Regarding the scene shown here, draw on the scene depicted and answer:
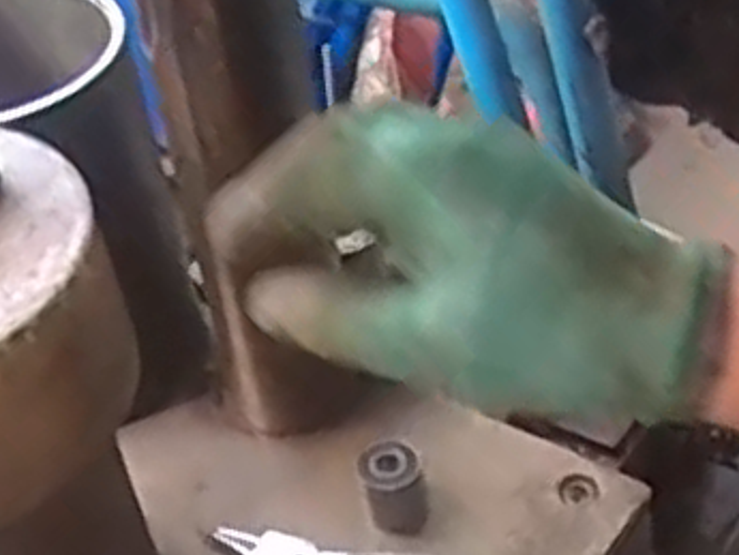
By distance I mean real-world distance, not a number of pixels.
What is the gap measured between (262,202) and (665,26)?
1.370m

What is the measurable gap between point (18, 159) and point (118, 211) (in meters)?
0.175

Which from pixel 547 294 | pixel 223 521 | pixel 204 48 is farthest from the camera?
pixel 223 521

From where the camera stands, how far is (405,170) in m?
0.403

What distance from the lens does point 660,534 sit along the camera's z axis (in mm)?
841

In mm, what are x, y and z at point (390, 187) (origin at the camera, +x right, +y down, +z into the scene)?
(7, -26, 403)

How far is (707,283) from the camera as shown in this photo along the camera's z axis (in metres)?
0.403

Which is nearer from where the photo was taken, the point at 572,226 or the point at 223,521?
the point at 572,226

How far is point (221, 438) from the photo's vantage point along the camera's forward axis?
682mm

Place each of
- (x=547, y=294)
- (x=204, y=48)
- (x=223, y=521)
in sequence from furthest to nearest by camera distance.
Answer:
1. (x=223, y=521)
2. (x=204, y=48)
3. (x=547, y=294)

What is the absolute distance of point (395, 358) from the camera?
40.5cm

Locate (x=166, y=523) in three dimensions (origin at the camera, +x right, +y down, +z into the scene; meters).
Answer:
(-0.095, 0.116, 0.649)

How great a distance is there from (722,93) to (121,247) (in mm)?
1186

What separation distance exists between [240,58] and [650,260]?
220 millimetres

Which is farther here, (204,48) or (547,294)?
(204,48)

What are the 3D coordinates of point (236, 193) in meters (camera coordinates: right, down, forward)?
(-0.040, -0.025, 0.434)

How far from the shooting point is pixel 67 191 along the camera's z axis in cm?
48.1

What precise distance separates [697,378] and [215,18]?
0.248m

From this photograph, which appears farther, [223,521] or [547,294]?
[223,521]

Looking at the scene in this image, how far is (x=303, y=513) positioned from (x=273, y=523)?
15 millimetres

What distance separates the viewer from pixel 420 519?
2.075ft

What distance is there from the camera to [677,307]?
398 mm

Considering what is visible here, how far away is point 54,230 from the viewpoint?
0.464 m
